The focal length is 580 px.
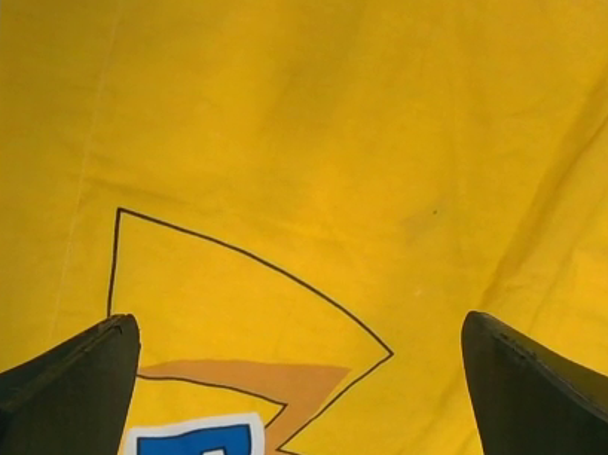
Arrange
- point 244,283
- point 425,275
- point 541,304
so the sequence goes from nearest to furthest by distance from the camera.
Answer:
point 244,283
point 425,275
point 541,304

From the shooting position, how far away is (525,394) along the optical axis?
10.5 cm

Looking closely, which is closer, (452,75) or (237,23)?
(237,23)

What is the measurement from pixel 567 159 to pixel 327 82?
0.136 m

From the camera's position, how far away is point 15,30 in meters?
0.224

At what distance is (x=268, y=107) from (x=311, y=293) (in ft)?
0.328

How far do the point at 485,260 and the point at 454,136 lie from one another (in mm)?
76

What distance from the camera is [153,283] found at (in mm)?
280

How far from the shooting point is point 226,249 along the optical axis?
0.923 feet

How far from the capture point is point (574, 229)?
0.322 meters

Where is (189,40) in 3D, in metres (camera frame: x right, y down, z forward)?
(-0.047, -0.076, 0.240)

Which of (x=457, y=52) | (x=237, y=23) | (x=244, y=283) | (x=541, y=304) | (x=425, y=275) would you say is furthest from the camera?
(x=541, y=304)

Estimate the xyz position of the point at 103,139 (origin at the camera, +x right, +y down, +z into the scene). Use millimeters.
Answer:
(-86, -38, 248)

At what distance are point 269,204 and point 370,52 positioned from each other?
8.2 centimetres

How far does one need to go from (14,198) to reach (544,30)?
25.0cm

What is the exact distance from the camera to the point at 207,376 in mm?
311

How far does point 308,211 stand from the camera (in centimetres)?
28.3

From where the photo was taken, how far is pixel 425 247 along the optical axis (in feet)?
1.005

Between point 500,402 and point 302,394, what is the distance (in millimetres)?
223

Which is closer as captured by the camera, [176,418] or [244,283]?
[244,283]

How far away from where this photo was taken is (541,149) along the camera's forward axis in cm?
29.7

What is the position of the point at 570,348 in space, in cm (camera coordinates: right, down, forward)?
(16.6, 7.6, 36.1)

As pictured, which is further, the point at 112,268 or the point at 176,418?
the point at 176,418
